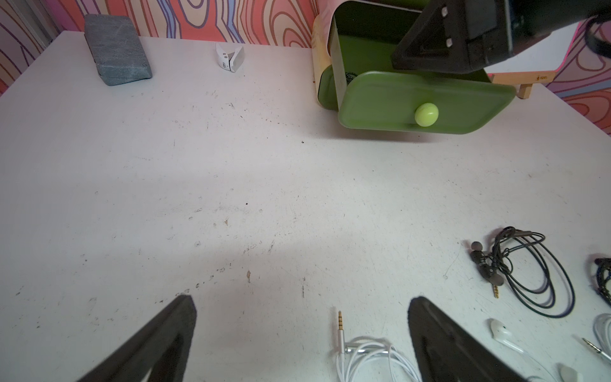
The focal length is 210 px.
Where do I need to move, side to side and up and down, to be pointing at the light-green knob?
right 134 mm and up 51 mm

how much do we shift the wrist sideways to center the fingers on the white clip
left 141 mm

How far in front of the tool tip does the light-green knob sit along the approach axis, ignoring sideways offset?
183 mm

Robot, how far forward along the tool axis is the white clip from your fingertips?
390 mm

